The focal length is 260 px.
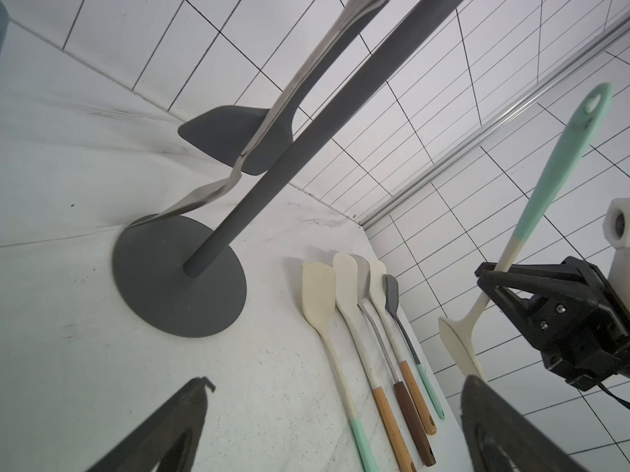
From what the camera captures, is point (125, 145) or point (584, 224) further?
point (584, 224)

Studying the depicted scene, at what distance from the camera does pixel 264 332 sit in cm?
32.3

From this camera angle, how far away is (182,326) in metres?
0.25

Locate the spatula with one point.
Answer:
(558, 155)

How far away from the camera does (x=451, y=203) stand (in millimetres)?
781

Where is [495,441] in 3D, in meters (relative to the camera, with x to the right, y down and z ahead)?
(0.050, 0.054, 0.072)

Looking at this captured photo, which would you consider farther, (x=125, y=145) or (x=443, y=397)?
(x=443, y=397)

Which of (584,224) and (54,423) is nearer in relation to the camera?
(54,423)

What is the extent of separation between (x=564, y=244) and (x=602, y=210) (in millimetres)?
99

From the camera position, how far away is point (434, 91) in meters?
0.60

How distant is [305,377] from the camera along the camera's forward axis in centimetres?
33.4

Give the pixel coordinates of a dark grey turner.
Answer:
(235, 136)

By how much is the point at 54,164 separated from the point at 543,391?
2.888ft

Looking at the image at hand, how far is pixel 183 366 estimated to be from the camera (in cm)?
23.3

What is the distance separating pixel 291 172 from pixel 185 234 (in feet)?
0.54

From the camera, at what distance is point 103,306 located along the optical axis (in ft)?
0.69

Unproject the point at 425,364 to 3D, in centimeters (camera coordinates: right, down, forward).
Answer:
(27.4, 29.8, 64.5)

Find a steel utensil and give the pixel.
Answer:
(199, 202)

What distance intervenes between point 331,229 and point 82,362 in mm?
536

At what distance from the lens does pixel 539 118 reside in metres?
0.69
